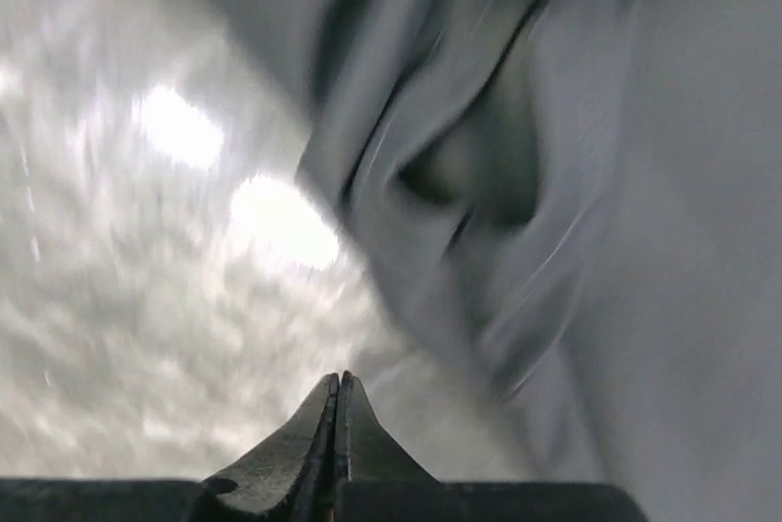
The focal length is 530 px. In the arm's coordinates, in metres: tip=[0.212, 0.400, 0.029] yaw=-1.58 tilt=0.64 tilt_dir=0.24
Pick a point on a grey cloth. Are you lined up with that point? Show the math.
Grey cloth: pixel (617, 319)
Spot straight below the gripper: (349, 373)
Offset right in the picture ≈ 0.074 m
Offset up in the picture ≈ 0.020 m
Picture right, in the arm's axes = (cos(yaw), sin(yaw)) = (cos(-1.58), sin(-1.58)) = (-0.009, -1.000)
Picture up, in the arm's axes = (-sin(yaw), cos(yaw)) = (1.000, -0.009)
Move = offset right × picture right + offset up × picture up = 0.074 × (-0.009, -1.000) + 0.020 × (1.000, -0.009) = (0.019, -0.074) m
New position = tip + move = (0.212, 0.400) + (0.019, -0.074) = (0.231, 0.326) m
Length of the move = √(0.019² + (-0.074)²) = 0.076 m
Lined up (within 0.02 m)? 0.076 ≥ 0.02, so no
